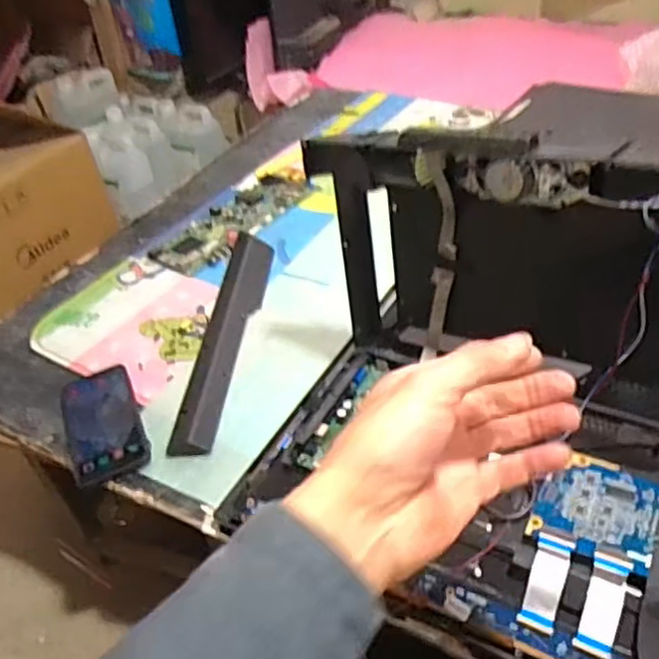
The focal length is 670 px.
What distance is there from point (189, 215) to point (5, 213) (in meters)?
0.346

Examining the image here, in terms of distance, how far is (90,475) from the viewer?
68.9 cm

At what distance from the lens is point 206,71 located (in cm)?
161.4

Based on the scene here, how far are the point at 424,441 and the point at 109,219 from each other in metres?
1.188

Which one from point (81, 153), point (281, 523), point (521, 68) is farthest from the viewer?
point (521, 68)

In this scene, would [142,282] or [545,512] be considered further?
[142,282]

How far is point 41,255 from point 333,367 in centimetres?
74.7

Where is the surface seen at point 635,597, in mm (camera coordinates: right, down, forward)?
(222, 195, 489)

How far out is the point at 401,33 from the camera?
70.14 inches

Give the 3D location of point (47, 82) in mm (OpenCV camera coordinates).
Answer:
(-650, -570, 1553)

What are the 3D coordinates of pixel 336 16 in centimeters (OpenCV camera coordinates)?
(1.9, -78.3, 168.6)

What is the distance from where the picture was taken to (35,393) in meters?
0.801

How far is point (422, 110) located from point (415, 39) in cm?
64.0

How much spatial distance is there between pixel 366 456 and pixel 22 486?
0.969 m

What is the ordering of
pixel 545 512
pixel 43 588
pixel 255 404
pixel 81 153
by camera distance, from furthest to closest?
pixel 81 153
pixel 43 588
pixel 255 404
pixel 545 512

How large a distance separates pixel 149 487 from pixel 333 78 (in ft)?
4.111

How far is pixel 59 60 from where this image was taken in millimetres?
1634

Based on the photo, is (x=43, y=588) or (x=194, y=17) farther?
(x=194, y=17)

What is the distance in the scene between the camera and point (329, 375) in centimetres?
73.6

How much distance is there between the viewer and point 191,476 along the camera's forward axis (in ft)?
2.244

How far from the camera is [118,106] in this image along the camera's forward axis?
1619 millimetres

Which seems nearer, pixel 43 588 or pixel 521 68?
pixel 43 588

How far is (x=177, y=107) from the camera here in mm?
1601
